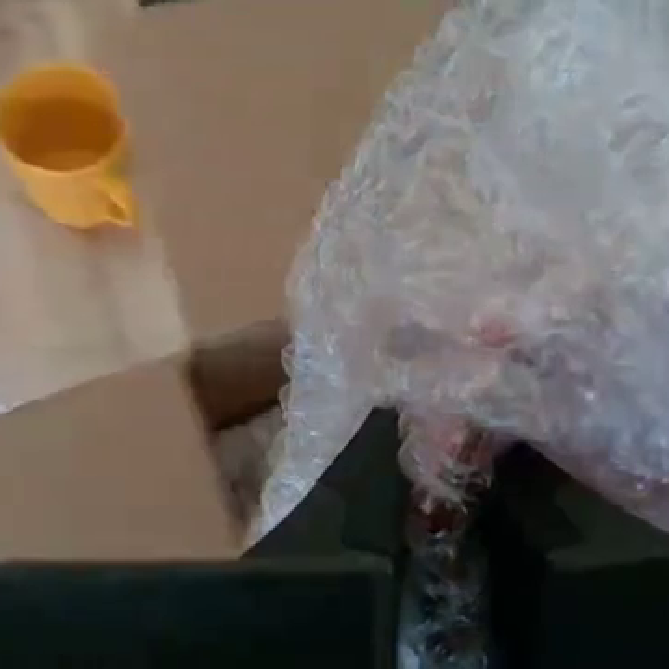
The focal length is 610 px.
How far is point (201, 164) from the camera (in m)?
0.53
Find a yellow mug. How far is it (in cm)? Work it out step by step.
Location: (58, 118)
Edges: (52, 65), (70, 225)
Size in the image = √((70 - 52)² + (225 - 65)²) = 161 px
True size ≈ 11.5 cm
Depth = focal length × true size / size in the image = 610 × 11.5 / 161 = 43.6 cm
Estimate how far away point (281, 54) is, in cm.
58.5
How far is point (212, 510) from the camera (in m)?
0.44
